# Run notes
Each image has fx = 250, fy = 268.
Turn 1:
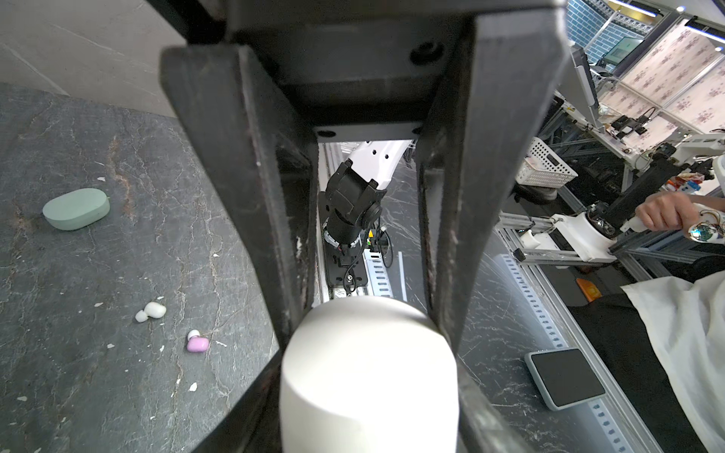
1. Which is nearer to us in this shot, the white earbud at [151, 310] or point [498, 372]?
the white earbud at [151, 310]
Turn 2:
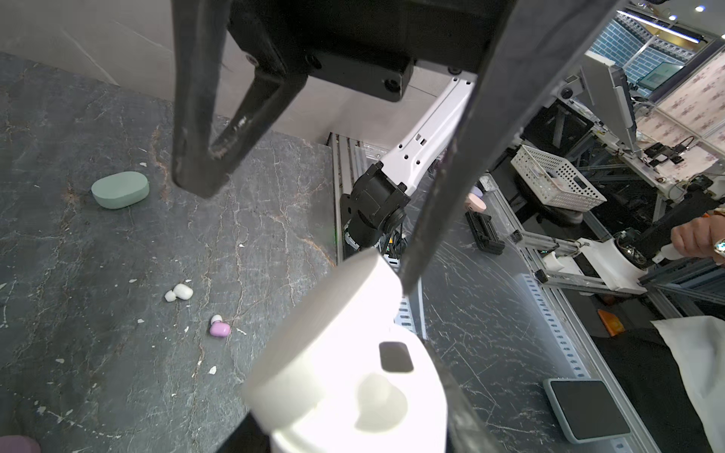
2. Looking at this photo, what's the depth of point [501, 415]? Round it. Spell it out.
thirty-eight centimetres
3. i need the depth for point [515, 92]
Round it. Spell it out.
five centimetres
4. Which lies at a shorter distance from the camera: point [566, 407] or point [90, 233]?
point [90, 233]
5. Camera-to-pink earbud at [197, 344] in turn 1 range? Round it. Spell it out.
twenty-nine centimetres
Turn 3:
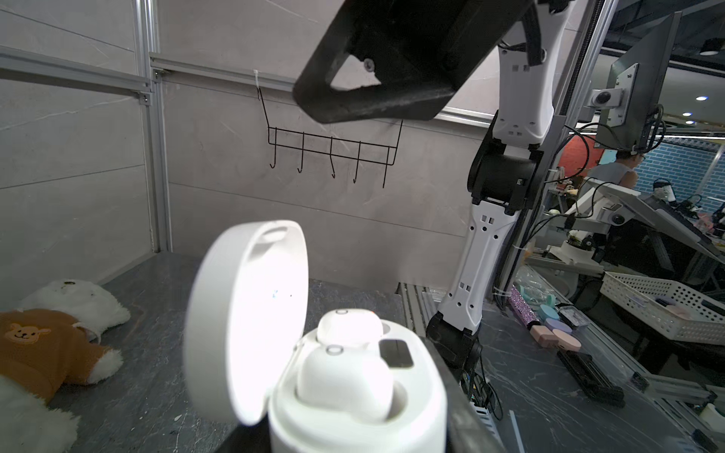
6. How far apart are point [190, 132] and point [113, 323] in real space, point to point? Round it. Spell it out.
forty-five centimetres
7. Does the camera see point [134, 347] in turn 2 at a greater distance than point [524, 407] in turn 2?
no
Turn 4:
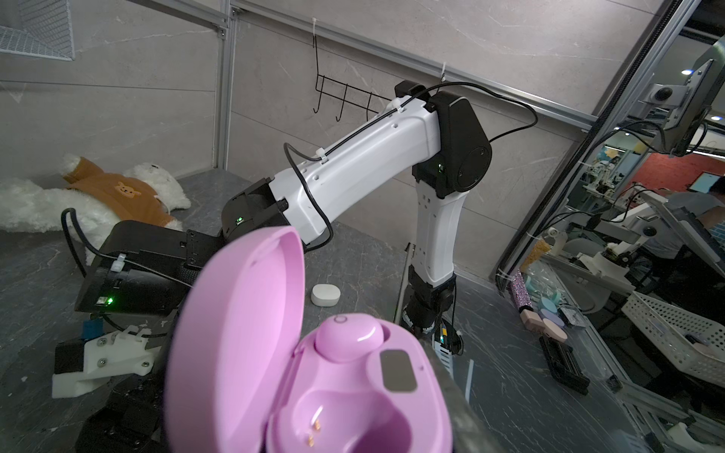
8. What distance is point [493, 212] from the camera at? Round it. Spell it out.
seventy-five centimetres
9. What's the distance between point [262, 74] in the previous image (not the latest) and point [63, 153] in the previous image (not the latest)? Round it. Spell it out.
forty-two centimetres
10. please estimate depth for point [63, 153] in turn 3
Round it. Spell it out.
fifty centimetres
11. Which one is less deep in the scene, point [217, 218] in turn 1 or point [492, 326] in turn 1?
point [217, 218] in turn 1
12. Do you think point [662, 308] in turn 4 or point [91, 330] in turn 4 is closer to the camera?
point [91, 330] in turn 4
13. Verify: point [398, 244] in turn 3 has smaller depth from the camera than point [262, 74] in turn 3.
no
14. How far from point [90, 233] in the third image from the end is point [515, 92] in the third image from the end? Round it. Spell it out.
forty-six centimetres
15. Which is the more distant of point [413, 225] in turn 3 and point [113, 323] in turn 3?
point [413, 225] in turn 3
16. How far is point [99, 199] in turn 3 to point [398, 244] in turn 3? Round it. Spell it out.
seventy-four centimetres
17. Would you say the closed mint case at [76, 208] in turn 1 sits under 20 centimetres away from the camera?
no
